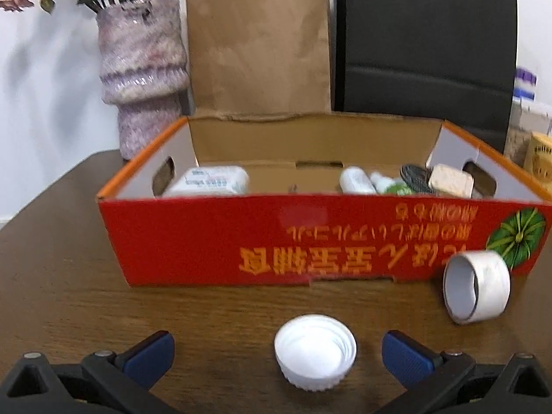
* **the white container seen at (x=316, y=348) breadth:** 4.1 cm
* **deeper object, the brown paper bag seen at (x=257, y=34) vs the red cardboard box seen at (x=294, y=230):** the brown paper bag
* **the white container seen at (x=316, y=348) z-depth:** 16.0 cm
